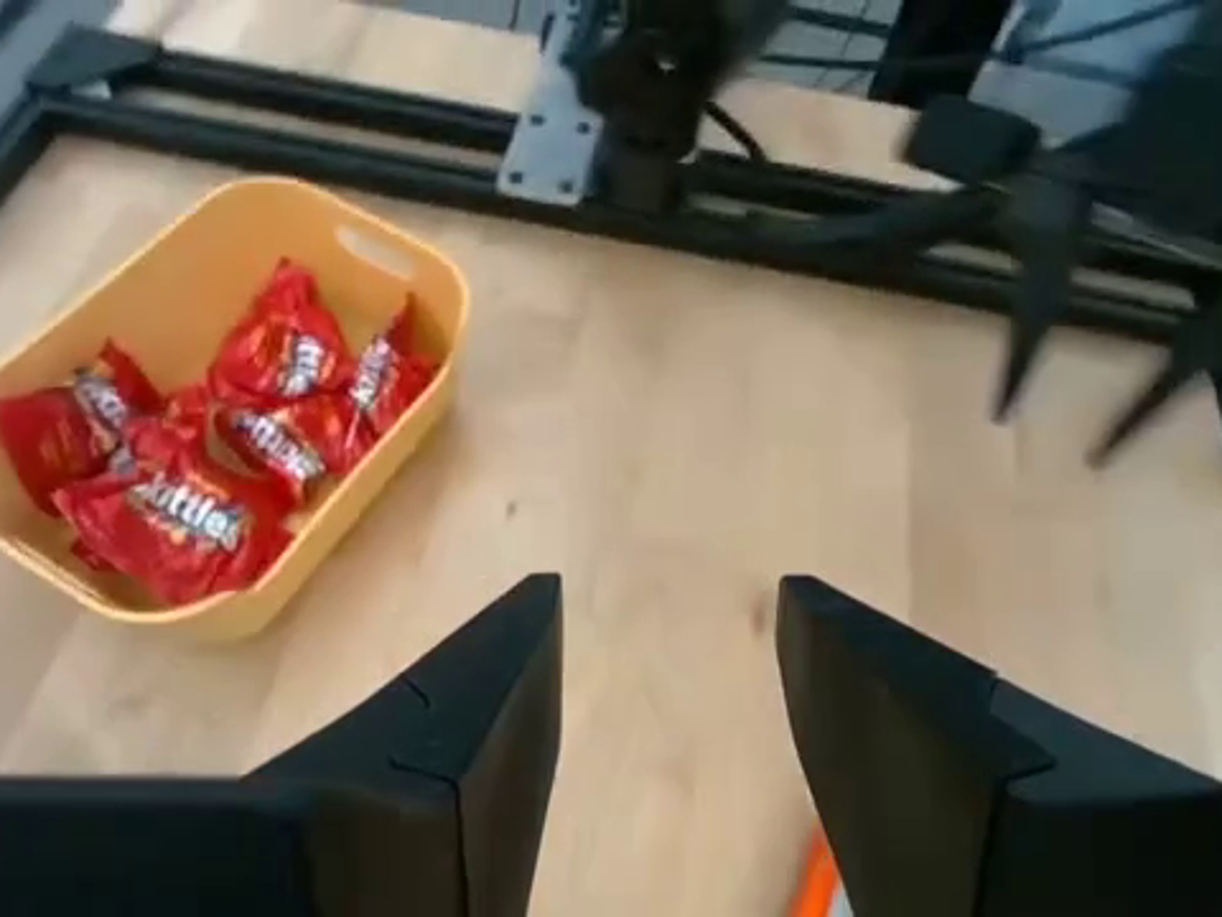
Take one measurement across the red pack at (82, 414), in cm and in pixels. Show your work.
Real size ≈ 6.4 cm
Endpoints: (13, 465), (141, 372)
Apparent size = sqrt((141 - 13)^2 + (465 - 372)^2) = 158 px
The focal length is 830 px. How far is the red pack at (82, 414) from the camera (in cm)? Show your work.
Distance from the camera = focal length * real size / apparent size = 830 * 6.4 / 158 = 33.6 cm
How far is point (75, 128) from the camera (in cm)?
50.3
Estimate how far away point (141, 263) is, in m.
0.360
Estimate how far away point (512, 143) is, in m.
0.496
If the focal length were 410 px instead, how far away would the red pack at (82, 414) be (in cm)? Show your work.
Distance from the camera = focal length * real size / apparent size = 410 * 6.4 / 158 = 16.6 cm
